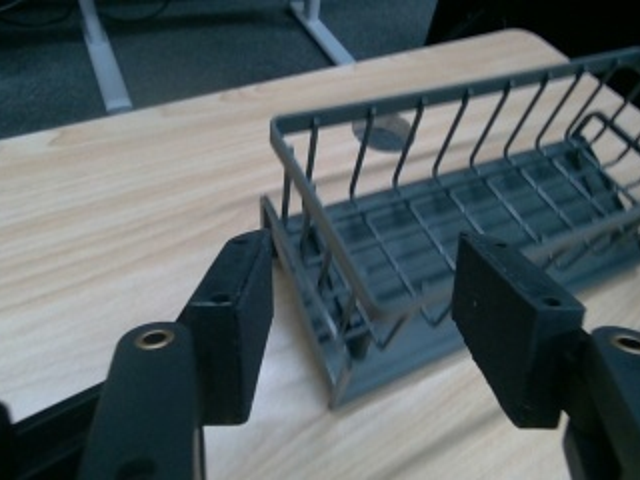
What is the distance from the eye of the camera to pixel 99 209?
0.848ft

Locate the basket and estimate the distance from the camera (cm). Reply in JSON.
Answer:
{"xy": [499, 189], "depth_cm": 28.8}

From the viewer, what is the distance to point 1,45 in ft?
4.292

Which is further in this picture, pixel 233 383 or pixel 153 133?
pixel 153 133

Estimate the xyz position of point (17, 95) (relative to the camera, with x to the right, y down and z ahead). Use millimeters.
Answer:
(-836, -400, 1193)

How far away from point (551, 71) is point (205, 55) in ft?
4.554

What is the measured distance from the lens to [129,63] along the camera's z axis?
133.8 cm

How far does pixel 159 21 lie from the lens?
1.497m

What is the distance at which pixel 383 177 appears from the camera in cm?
30.5

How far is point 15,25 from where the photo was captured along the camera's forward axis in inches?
54.11

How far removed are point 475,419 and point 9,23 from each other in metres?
1.764

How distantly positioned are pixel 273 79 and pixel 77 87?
22.48 inches

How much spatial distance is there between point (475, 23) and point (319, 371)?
1.008 m

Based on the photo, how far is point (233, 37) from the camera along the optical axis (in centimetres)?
149.8

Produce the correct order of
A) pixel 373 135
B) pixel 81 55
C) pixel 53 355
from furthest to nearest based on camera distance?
pixel 81 55, pixel 373 135, pixel 53 355

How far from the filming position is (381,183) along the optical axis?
301 millimetres

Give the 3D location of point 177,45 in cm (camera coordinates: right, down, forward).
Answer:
(-47.1, -64.3, 142.7)

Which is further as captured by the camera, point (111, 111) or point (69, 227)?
point (111, 111)
